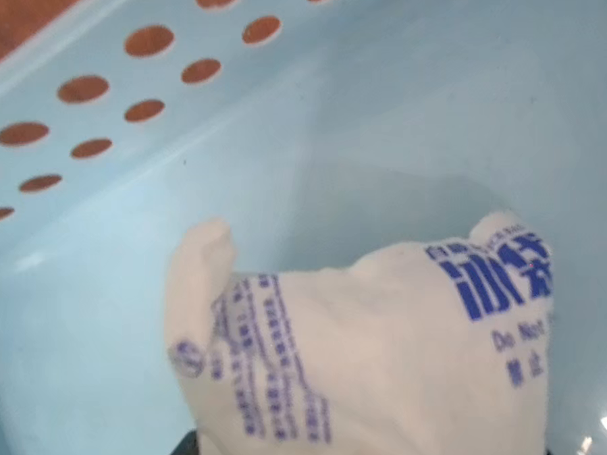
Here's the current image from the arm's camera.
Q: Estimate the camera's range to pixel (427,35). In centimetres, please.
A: 9.8 centimetres
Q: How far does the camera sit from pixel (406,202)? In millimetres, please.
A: 102 millimetres
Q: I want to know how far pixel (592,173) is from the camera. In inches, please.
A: 3.5 inches
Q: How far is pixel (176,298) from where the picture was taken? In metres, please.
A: 0.073 metres
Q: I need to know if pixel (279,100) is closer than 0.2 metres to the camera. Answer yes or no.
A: Yes
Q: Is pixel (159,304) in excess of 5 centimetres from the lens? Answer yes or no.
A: Yes
